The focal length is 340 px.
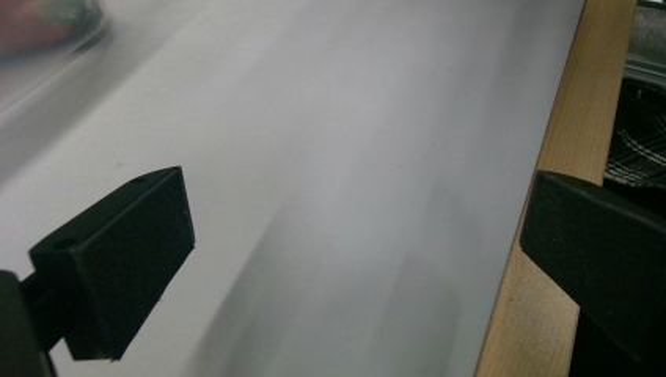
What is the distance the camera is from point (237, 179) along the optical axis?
0.142m

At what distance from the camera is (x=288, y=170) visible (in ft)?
0.471

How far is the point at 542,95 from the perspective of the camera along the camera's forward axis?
0.532 ft

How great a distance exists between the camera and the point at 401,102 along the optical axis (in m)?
0.161

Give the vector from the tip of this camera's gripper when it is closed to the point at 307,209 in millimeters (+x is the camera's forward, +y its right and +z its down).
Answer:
(22, -20, 6)

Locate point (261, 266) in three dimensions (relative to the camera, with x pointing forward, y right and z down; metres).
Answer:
(0.123, -0.026, 0.028)

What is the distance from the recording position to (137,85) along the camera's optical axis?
17.2 cm

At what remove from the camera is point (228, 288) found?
119 mm

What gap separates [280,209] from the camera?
13.4 centimetres

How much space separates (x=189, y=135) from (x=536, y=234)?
0.140 m

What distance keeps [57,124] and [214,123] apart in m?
0.076

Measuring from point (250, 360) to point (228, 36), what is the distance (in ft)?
0.541

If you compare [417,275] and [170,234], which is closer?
[170,234]

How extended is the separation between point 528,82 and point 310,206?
124 mm

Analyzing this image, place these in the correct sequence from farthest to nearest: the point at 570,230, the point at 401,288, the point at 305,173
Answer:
the point at 305,173
the point at 401,288
the point at 570,230

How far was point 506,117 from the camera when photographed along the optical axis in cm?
15.5

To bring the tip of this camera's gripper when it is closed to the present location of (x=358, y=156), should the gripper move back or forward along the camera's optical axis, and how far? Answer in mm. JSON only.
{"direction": "forward", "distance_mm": 35}

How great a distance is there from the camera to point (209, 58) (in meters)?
0.181

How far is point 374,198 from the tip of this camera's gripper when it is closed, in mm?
25

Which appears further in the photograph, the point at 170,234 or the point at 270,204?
the point at 270,204

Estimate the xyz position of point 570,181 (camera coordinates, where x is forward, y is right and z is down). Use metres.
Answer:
(0.079, 0.055, -0.002)

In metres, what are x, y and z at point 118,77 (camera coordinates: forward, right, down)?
(0.175, -0.111, -0.058)

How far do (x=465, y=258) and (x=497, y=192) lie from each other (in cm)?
3.3

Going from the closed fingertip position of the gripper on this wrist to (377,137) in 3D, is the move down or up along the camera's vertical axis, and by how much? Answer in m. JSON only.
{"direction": "up", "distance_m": 0.025}

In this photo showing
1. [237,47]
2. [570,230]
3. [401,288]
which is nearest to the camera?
[570,230]

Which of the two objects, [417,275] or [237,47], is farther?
[237,47]

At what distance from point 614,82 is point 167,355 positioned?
0.244 m
